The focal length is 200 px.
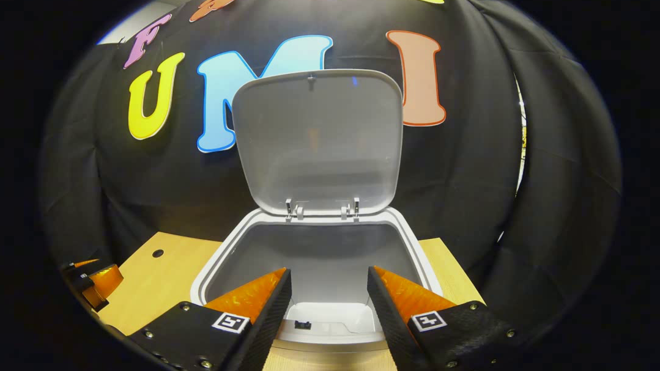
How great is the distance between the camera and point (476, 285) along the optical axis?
1.870ft

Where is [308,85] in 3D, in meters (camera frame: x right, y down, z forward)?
(-0.019, -0.109, 0.170)

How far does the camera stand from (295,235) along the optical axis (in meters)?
0.26

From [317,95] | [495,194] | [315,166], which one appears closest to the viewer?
[317,95]

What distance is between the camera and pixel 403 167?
1.585ft

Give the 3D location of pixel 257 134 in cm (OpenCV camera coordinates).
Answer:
(-7.6, -6.3, 19.9)

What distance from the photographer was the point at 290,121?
19.2cm

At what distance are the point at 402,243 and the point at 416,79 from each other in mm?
406

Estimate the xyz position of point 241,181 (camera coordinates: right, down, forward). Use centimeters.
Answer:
(-22.0, -1.4, 46.9)

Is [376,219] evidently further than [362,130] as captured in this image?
Yes

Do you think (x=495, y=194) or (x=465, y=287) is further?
(x=495, y=194)

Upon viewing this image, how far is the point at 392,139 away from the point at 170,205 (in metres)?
0.70

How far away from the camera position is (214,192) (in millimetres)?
489

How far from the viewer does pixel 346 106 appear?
0.594 ft

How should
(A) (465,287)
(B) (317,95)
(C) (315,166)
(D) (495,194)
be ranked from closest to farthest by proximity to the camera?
(B) (317,95)
(C) (315,166)
(A) (465,287)
(D) (495,194)

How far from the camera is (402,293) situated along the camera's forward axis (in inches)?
3.79

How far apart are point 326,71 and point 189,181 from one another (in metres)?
0.52

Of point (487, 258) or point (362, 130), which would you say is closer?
point (362, 130)

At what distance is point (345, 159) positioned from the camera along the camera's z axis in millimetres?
213

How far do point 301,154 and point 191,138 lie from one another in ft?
1.33

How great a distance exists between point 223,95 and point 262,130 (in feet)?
0.98

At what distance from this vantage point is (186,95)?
37.3 cm

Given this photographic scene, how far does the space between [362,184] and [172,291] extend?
55.3 centimetres
